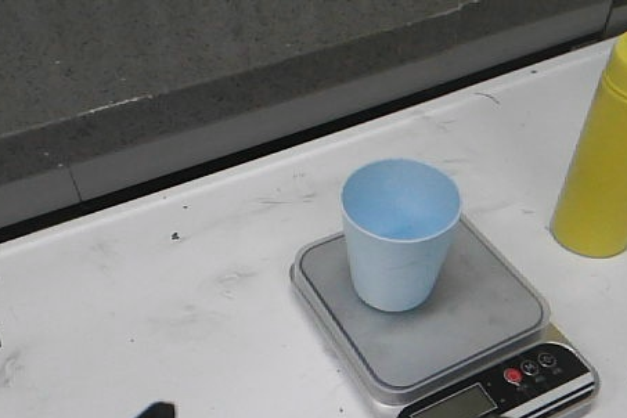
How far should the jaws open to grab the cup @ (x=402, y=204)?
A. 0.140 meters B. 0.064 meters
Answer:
B. 0.064 meters
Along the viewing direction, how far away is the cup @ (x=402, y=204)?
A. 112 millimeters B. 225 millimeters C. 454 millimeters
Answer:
C. 454 millimeters
